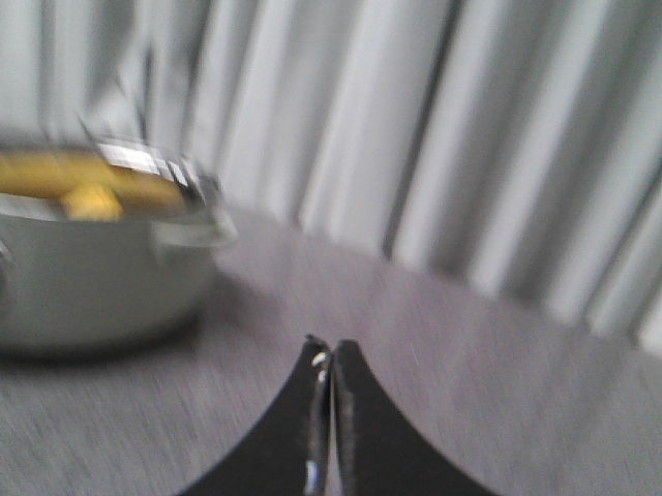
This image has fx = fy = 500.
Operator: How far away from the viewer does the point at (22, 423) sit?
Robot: 33.4 cm.
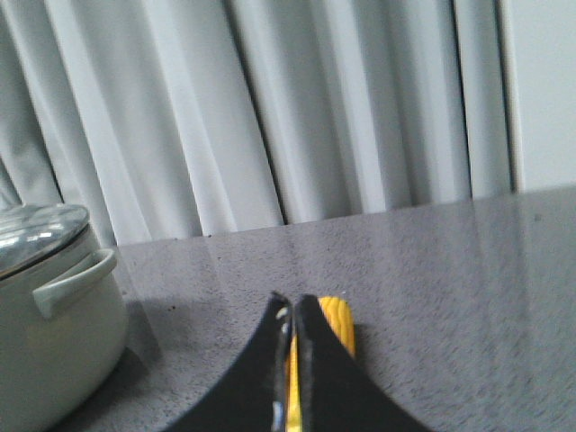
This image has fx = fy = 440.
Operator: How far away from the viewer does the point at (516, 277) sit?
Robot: 42.9 cm.
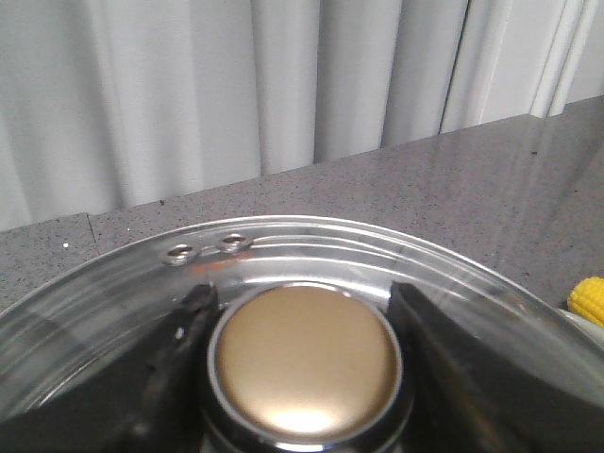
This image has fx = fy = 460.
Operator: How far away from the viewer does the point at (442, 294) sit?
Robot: 20.6 cm.
